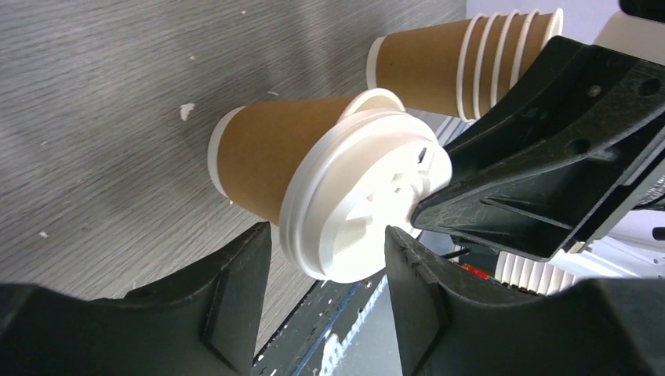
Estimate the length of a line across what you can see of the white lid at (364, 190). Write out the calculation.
Actual size ≈ 8.2 cm
Edges: (299, 266), (423, 123)
Size in pixels = √((423 − 299)² + (266 − 123)²) = 189 px
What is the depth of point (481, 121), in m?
0.187
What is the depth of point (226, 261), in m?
0.097
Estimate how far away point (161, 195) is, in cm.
17.4
